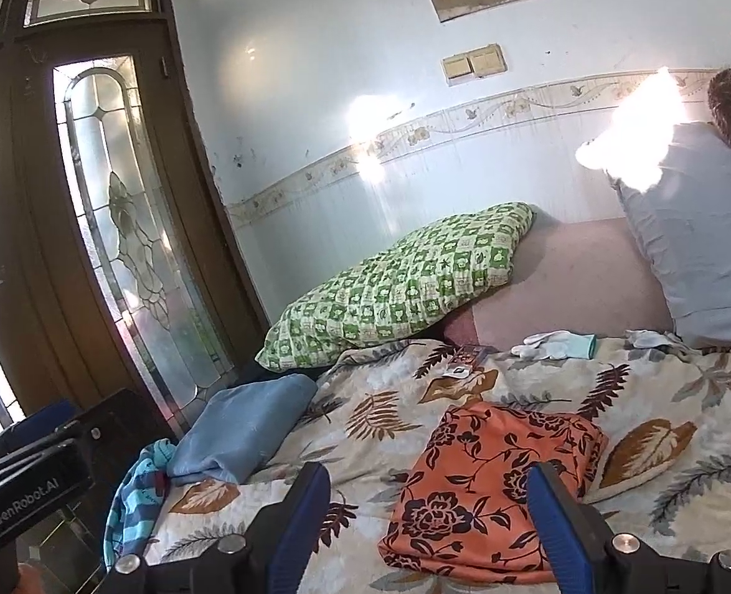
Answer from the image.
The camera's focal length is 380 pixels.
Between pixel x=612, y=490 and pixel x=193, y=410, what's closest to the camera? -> pixel x=612, y=490
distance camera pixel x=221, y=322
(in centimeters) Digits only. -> 141.3
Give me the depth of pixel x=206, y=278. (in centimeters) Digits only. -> 138.2
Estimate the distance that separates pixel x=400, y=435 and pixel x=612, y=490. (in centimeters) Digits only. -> 36.9
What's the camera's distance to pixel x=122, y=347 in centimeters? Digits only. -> 106.4
